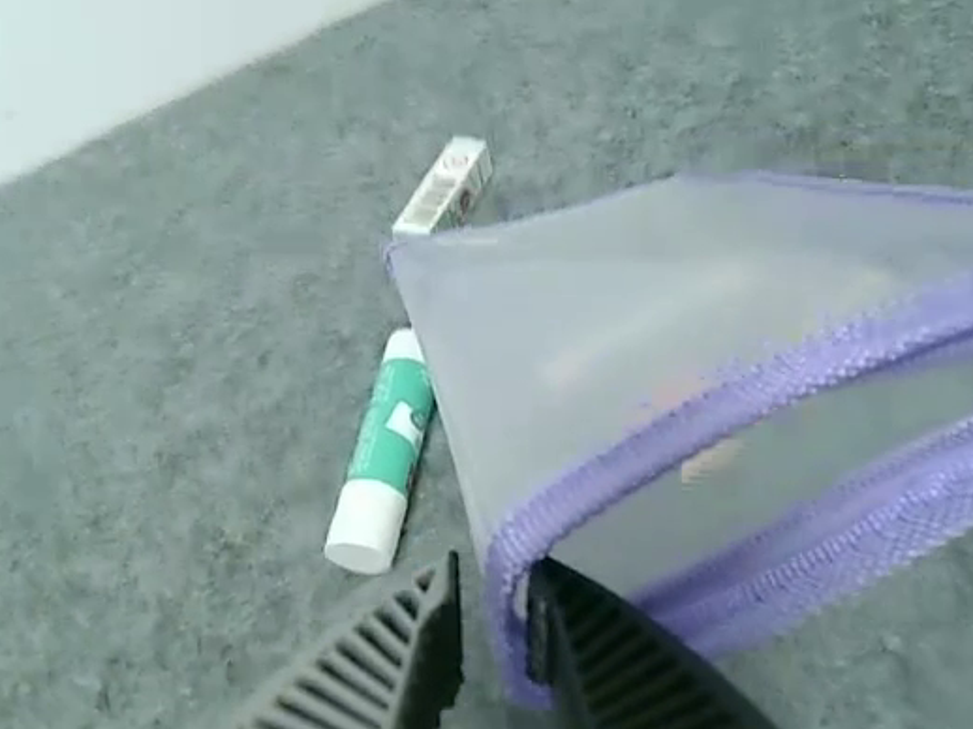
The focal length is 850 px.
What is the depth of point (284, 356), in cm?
30.8
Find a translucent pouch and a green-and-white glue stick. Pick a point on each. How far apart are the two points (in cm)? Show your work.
Translucent pouch: at (679, 359), depth ≈ 26.2 cm
Green-and-white glue stick: at (370, 506), depth ≈ 24.3 cm
Offset in the image plane ≈ 10.2 cm
Depth offset = 26.2 - 24.3 = 1.9 cm
Distance = √(offset in the image plane² + depth offset²) = √(10.2² + 1.9²) = 10.4 cm
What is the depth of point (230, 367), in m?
0.31
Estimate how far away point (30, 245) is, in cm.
37.0
